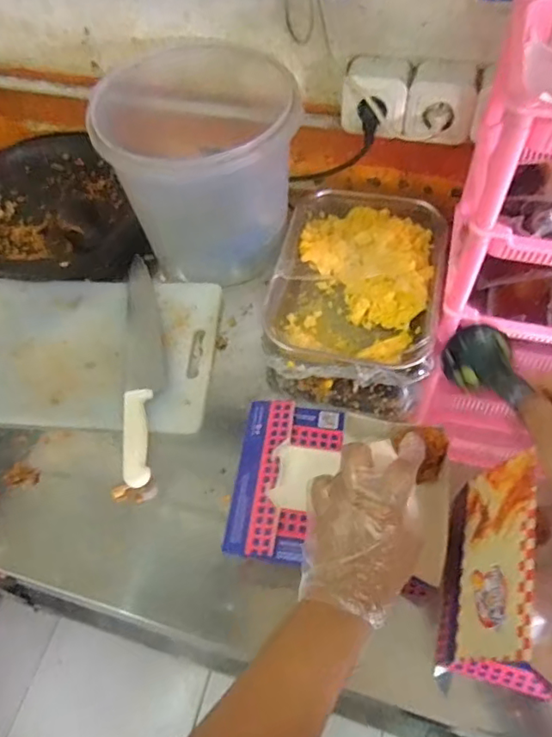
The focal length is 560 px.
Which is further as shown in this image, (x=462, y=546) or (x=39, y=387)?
(x=39, y=387)

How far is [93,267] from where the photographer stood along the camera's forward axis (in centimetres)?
82.5

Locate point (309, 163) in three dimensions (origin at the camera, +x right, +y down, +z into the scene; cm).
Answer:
(5.0, -31.1, 85.5)

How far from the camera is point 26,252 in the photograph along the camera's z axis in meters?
0.81

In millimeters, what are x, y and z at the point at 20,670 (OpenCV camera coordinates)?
(-568, 670, 1252)

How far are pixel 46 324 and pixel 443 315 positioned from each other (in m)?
0.54

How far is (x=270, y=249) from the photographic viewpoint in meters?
0.80

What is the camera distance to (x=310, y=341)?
72.2 centimetres

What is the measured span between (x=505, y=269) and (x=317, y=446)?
1.152 feet

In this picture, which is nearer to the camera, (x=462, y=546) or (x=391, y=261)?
(x=462, y=546)

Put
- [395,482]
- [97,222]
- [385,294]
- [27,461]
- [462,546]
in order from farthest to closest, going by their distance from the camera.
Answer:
1. [97,222]
2. [385,294]
3. [27,461]
4. [462,546]
5. [395,482]

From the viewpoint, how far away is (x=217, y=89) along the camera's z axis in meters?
0.77

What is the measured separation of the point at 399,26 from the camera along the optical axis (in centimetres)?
67.1

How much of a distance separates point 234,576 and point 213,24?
0.68m

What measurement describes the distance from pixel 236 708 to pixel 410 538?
20.7 centimetres

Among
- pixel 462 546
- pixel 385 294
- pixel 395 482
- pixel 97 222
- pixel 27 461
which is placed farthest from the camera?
pixel 97 222

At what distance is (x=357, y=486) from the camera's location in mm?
480

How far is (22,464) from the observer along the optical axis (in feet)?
2.21

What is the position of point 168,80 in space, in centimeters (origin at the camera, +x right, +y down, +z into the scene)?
(-14.4, -38.8, 76.0)

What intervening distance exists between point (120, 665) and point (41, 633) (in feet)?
0.64

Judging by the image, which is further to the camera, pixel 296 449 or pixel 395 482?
pixel 296 449

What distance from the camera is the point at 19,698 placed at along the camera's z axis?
124.6cm

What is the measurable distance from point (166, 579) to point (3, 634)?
83.0 centimetres
